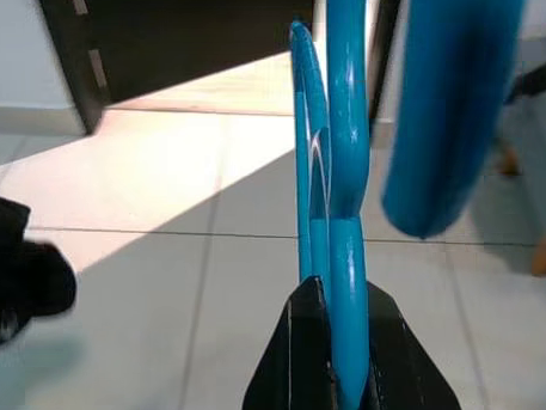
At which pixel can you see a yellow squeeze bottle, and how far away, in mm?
I can't tell, because I don't see any yellow squeeze bottle.
